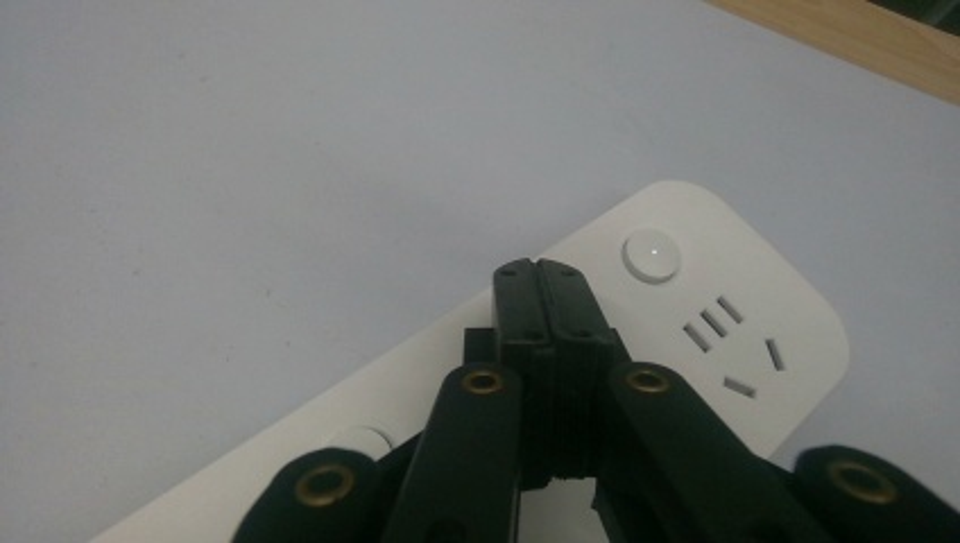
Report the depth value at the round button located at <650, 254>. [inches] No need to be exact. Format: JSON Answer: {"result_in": 5}
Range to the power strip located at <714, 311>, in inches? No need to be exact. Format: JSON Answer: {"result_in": 5}
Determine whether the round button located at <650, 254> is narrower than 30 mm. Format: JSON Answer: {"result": true}
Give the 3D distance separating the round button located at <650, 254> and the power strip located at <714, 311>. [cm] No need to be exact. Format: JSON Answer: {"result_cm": 2}
